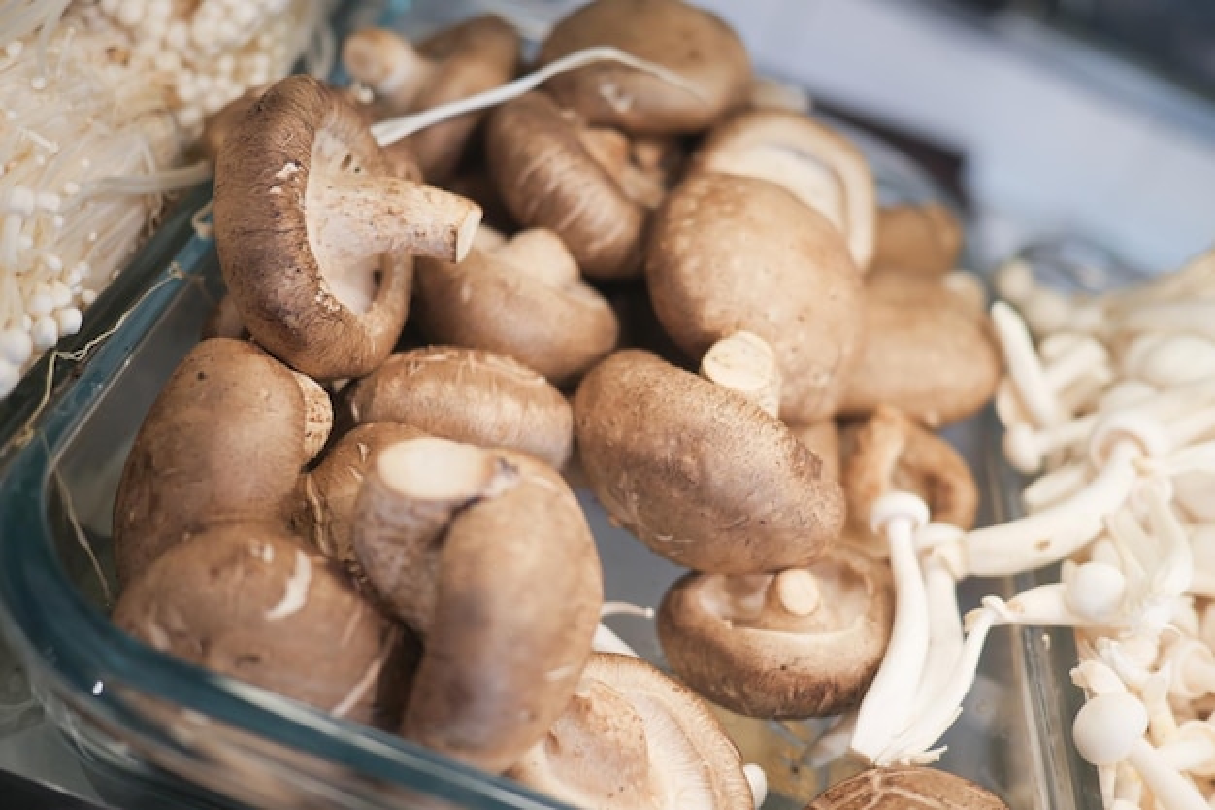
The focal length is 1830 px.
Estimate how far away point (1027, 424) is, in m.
0.389
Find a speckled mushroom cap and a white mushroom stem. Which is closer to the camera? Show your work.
Speckled mushroom cap: at (323, 232), depth ~ 30.8 cm
White mushroom stem: at (523, 88), depth ~ 36.0 cm
Depths: 30.8 < 36.0
Closer to the camera: speckled mushroom cap
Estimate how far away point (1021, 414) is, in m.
0.393
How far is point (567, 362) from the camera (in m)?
0.337
